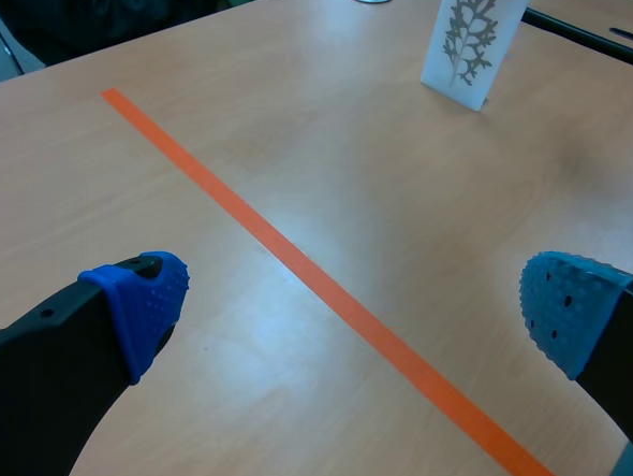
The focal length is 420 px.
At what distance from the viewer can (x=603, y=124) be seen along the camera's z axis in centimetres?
47.7

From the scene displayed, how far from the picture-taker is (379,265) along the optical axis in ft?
1.136

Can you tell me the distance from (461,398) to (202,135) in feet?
1.121

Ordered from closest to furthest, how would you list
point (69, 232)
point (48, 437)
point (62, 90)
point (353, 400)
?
1. point (48, 437)
2. point (353, 400)
3. point (69, 232)
4. point (62, 90)

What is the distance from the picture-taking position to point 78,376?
0.246ft

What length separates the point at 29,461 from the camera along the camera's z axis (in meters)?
0.065

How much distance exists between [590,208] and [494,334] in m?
0.182

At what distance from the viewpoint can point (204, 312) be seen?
31.4cm

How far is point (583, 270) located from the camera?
0.295 feet

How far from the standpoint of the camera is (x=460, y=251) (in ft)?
1.174

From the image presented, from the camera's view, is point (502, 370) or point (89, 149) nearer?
point (502, 370)

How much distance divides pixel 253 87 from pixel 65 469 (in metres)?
0.473

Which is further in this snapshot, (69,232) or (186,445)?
(69,232)

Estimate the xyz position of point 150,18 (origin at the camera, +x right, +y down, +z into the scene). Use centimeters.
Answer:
(-28.4, -37.6, 73.3)

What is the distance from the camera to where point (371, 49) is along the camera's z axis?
21.83 inches

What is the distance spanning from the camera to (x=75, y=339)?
0.074 metres

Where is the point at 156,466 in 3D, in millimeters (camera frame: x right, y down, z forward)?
(-97, 138, 249)

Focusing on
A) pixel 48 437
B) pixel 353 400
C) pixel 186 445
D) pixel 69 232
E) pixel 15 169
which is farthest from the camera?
pixel 15 169

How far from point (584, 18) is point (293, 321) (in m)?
0.664

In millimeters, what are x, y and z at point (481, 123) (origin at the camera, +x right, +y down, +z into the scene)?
(183, -127, 469)

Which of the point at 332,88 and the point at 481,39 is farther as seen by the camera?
the point at 332,88

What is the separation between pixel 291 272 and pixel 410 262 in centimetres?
9.9

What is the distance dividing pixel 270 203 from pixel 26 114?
291 millimetres
